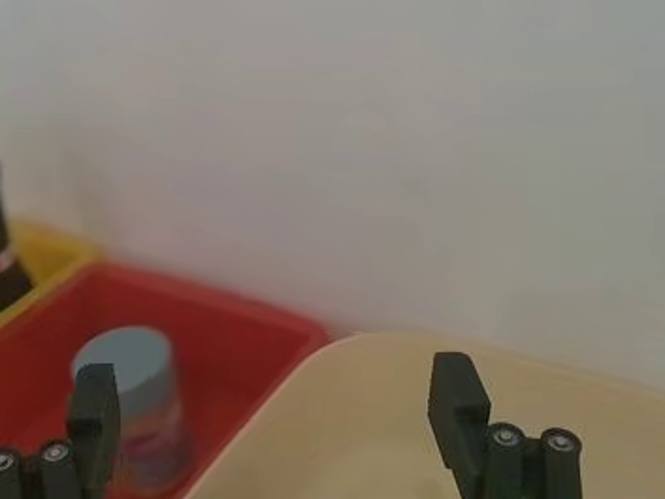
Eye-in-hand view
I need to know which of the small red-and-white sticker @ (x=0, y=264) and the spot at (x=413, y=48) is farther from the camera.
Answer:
small red-and-white sticker @ (x=0, y=264)
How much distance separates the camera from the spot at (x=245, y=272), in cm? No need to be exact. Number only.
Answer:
44
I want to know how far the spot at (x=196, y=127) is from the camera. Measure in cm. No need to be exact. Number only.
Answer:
41
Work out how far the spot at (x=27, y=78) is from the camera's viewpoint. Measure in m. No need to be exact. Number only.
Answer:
0.45
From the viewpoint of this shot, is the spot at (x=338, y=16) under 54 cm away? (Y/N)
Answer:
Y.
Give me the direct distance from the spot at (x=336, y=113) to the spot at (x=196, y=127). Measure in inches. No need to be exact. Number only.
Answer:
4
